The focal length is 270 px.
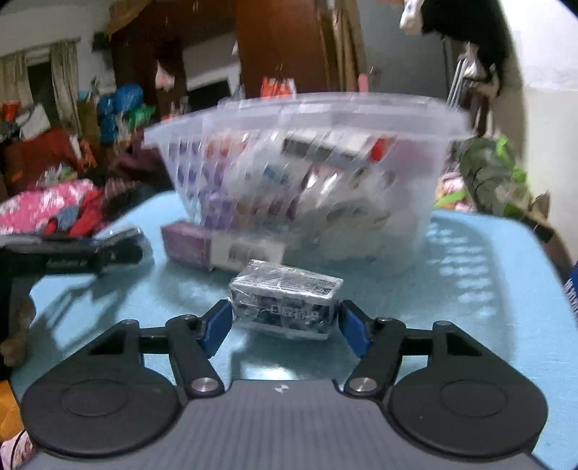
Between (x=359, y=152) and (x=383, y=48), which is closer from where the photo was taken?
(x=359, y=152)

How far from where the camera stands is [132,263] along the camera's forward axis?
222 millimetres

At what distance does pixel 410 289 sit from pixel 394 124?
4.88 inches

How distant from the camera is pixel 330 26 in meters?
1.880

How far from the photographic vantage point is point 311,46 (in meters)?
1.820

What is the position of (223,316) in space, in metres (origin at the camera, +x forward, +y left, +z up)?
(0.113, 0.028, -0.033)

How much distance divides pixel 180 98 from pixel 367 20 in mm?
2348

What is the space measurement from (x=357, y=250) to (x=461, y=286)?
0.093 meters

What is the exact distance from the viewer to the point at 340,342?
162 mm

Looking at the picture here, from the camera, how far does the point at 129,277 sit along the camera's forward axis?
0.247 m

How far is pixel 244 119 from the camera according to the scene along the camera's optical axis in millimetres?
165

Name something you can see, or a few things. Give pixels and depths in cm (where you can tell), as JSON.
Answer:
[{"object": "clear plastic basket", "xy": [307, 173]}, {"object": "cellophane-wrapped grey box", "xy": [285, 300], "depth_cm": 12.3}]

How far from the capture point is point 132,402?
0.146 feet

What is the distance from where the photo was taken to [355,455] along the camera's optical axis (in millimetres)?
37

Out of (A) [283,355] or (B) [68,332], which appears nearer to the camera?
(A) [283,355]

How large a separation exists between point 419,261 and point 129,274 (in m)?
0.287

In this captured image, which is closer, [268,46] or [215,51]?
[268,46]

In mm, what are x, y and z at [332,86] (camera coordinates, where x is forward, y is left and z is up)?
(2061, -401, 1348)
